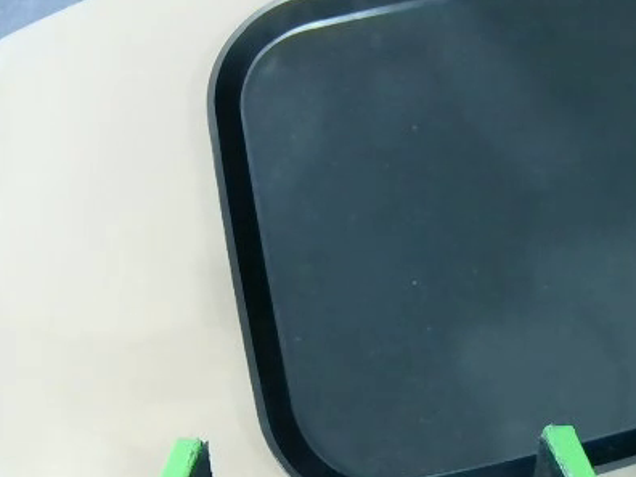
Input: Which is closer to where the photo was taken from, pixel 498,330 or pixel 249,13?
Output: Pixel 498,330.
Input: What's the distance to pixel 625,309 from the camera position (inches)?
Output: 9.9 in.
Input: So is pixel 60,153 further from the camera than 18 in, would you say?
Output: No.
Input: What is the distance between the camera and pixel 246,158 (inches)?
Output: 11.6 in.
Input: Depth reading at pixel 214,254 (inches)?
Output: 11.6 in.
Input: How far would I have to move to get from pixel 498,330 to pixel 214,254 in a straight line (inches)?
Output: 5.7 in.
